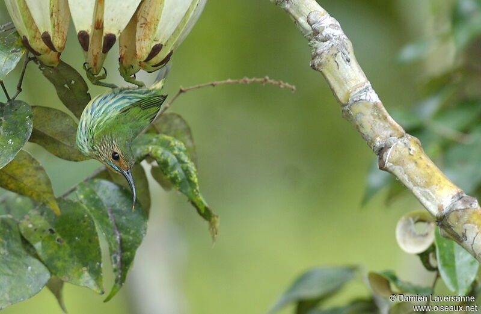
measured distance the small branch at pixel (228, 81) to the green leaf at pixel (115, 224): 10 centimeters.
